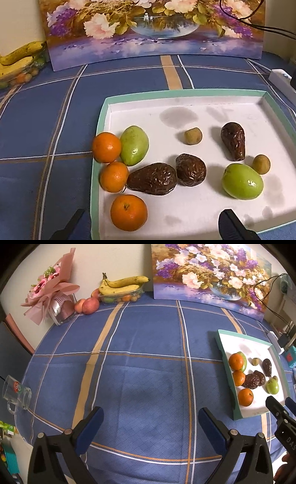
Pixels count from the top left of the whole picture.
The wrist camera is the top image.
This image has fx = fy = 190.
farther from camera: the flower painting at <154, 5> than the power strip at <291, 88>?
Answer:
yep
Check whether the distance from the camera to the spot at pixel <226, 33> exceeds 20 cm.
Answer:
yep
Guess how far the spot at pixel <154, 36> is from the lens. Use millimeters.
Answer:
About 441 mm from the camera.
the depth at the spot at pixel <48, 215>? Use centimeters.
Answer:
About 18.9 cm.
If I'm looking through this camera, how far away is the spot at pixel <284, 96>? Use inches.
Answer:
I'd estimate 13.6 in.
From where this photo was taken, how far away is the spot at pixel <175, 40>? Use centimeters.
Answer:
Close to 44.7 cm.
